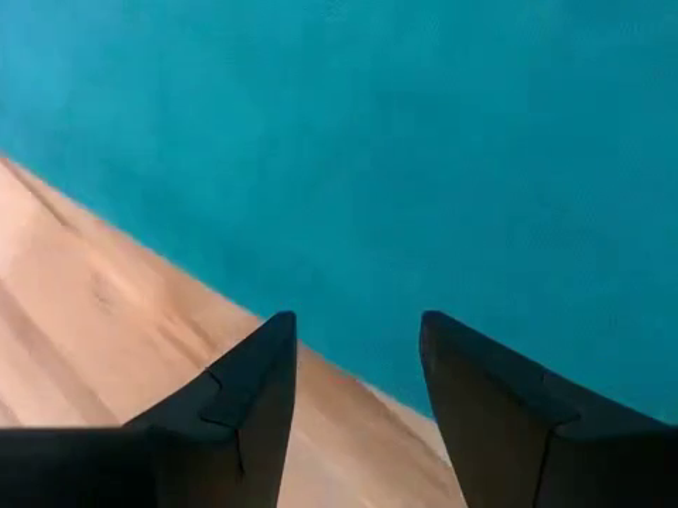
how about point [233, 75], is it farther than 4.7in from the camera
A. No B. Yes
B.
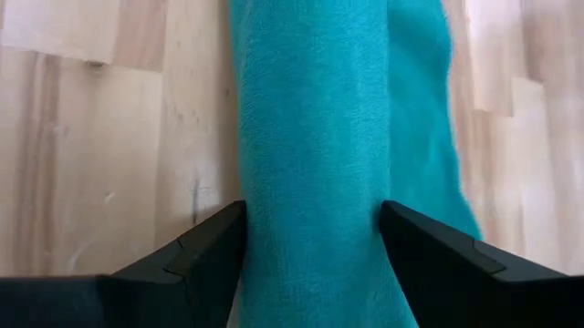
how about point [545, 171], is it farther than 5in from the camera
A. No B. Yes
B.
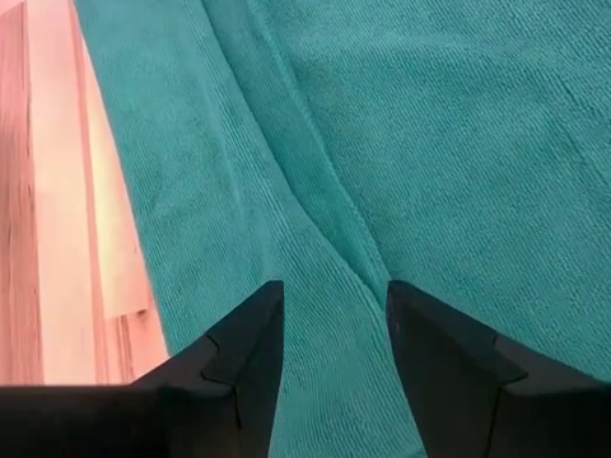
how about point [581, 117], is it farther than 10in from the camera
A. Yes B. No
B.
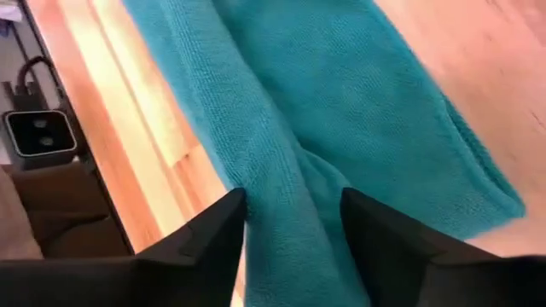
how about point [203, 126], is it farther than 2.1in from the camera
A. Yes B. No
A.
